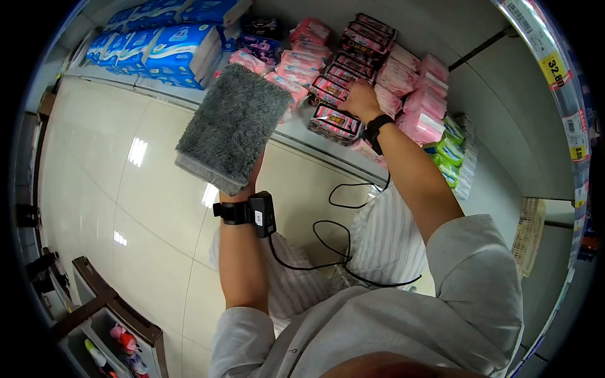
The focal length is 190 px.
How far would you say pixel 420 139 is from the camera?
0.45m

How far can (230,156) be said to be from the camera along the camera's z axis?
25.3 centimetres

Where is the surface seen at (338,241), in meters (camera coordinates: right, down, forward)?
(0.113, 0.217, 0.764)

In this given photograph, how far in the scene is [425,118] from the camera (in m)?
0.40

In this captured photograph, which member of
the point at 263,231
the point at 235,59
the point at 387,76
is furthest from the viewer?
the point at 235,59

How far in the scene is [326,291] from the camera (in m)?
0.47

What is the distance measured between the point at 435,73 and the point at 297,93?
1.377 ft

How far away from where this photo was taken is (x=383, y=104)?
507 millimetres

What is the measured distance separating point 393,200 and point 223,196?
0.33 meters

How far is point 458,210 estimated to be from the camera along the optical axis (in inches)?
9.67

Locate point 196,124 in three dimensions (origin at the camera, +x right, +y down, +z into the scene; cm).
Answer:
(-16.6, -9.3, 23.6)

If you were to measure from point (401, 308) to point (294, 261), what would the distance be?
0.27 metres

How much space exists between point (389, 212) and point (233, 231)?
31.0 cm

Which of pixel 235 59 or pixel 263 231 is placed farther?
pixel 235 59

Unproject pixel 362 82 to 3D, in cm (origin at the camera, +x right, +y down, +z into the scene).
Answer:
(12.5, -25.7, 40.6)

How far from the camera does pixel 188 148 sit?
0.23m

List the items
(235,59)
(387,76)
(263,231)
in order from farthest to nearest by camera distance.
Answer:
(235,59), (387,76), (263,231)

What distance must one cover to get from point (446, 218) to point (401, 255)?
172mm

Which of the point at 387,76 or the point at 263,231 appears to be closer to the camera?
the point at 263,231

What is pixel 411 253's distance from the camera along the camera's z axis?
36.7 cm

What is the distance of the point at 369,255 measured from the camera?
0.43 m

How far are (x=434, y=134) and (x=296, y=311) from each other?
55.5cm
